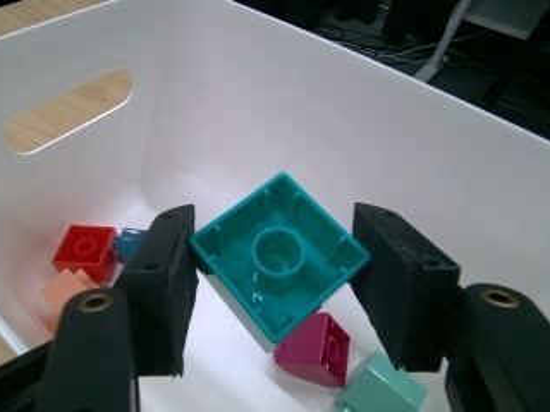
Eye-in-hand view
<question>What is the Euclidean distance between the red brick near column 85, row 249 and pixel column 298, row 361? (Unit: mm)</question>
<answer>148</answer>
<question>Looking at this photo, what's the depth of the teal brick near column 279, row 258? (Unit: mm)</question>
<answer>101</answer>
<question>How far is the teal brick near column 279, row 258 located from pixel column 128, row 376? (Unit: mm)</question>
<answer>57</answer>
<question>Okay, pixel column 57, row 59 versus the red brick near column 85, row 249: which one's closer to the camera?</question>
<answer>pixel column 57, row 59</answer>
<question>I'd like the distance from the camera to pixel column 298, row 361. (Unit: mm)</question>
<answer>211</answer>
<question>Depth check: which is nearer the camera, pixel column 241, row 236 or pixel column 506, row 212?</question>
<answer>pixel column 241, row 236</answer>
<question>Depth of pixel column 128, row 376 from the viewer? (Unit: mm)</question>
<answer>49</answer>
<question>Estimate the true distance between pixel column 440, row 169 and pixel column 213, row 369. (Unit: mm)</question>
<answer>171</answer>
